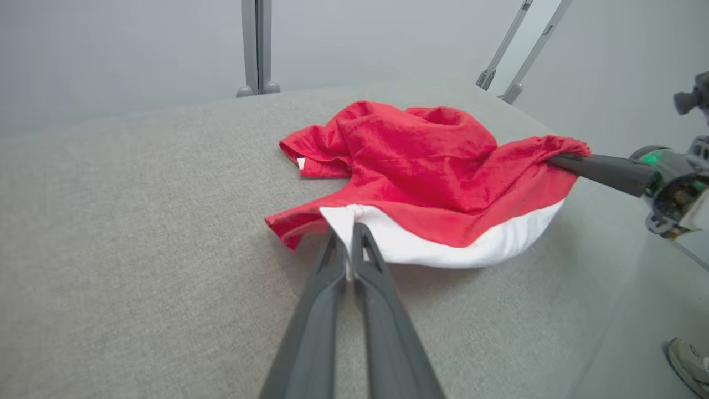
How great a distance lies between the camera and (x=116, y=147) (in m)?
0.263

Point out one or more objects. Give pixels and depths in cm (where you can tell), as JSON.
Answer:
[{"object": "garment", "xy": [471, 250], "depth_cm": 18.1}, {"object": "shoe", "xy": [690, 361]}]

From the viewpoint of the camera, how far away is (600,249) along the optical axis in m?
0.339

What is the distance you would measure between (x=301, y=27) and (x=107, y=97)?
16.80 inches

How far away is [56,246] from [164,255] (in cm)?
7.5

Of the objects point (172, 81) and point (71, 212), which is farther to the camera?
point (172, 81)

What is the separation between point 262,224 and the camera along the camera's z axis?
230mm

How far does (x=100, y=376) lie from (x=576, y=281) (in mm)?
417

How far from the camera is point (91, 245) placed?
0.189 m

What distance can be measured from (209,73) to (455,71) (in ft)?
2.901

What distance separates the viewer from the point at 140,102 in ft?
1.735

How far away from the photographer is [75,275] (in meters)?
0.174

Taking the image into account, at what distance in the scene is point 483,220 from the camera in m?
0.207

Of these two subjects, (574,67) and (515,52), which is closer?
(574,67)

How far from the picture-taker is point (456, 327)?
0.725 feet

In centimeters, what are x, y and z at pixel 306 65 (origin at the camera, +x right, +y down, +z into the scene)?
(-12.3, -38.2, 70.5)

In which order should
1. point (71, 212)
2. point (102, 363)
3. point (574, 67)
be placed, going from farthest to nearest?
1. point (574, 67)
2. point (71, 212)
3. point (102, 363)

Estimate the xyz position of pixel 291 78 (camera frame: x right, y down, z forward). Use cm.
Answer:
(-16.3, -34.8, 70.4)
